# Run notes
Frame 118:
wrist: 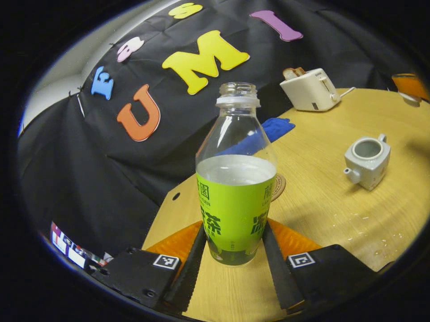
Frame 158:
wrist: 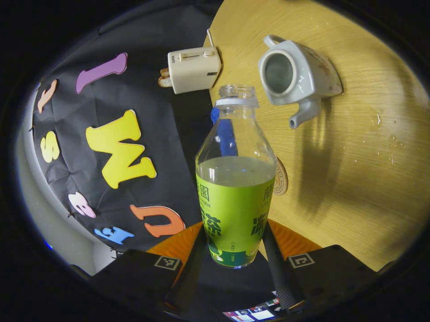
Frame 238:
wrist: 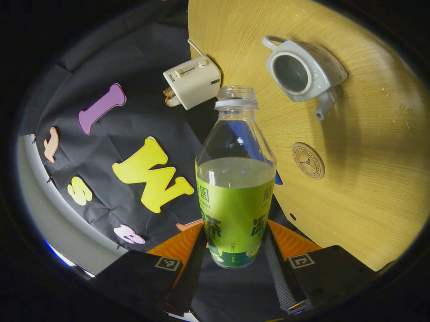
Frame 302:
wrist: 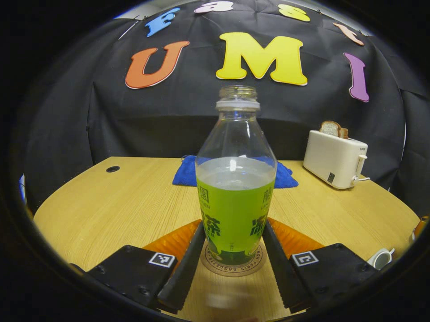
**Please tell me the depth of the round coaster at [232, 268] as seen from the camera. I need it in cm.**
12.0 centimeters.

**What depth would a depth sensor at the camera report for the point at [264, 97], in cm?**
40.3 centimeters.

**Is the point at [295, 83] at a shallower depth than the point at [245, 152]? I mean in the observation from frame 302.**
Nope.

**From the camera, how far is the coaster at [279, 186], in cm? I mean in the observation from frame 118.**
24.7 centimeters.

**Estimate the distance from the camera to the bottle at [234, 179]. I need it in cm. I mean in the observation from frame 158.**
8.1 centimeters.

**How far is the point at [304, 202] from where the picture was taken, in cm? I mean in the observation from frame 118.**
18.2 centimeters.

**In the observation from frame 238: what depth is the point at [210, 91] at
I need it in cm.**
41.1 centimeters.

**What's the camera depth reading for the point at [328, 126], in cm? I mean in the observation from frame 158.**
12.4 centimeters.

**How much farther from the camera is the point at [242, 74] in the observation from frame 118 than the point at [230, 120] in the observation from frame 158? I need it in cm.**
39.0 centimeters.

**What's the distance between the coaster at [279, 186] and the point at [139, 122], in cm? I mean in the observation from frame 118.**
68.5 centimeters.

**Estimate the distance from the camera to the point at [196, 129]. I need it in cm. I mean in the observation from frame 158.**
56.7 centimeters.

